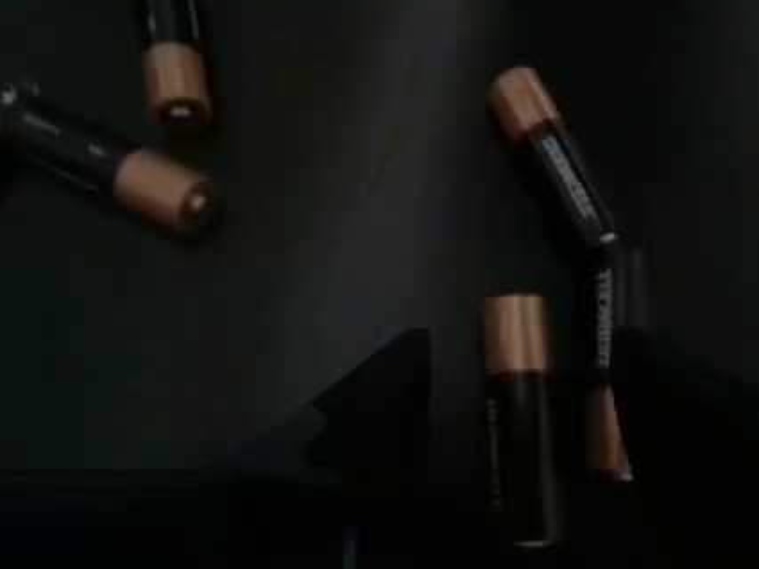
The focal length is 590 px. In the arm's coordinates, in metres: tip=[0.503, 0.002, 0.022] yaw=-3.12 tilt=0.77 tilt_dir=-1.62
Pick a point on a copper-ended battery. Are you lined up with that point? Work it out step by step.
Copper-ended battery: at (518, 408)
Spot straight below the gripper: (509, 362)
Offset right in the image ~ 0.002 m
Offset up in the image ~ -0.009 m
Image right, in the arm's axes = (cos(yaw), sin(yaw)) = (cos(-3.12), sin(-3.12)) = (-1.000, -0.022)
Image up, in the arm's axes = (-sin(yaw), cos(yaw)) = (0.022, -1.000)
Move = offset right * image right + offset up * image up = 0.002 * (-1.000, -0.022) + (-0.009) * (0.022, -1.000) = (-0.002, 0.009) m
Target = tip + move = (0.503, 0.002) + (-0.002, 0.009) = (0.501, 0.011) m
Distance to move = sqrt((-0.002)**2 + 0.009**2) = 0.009 m
Lined up (within 0.02 m)? 0.009 < 0.02, so yes
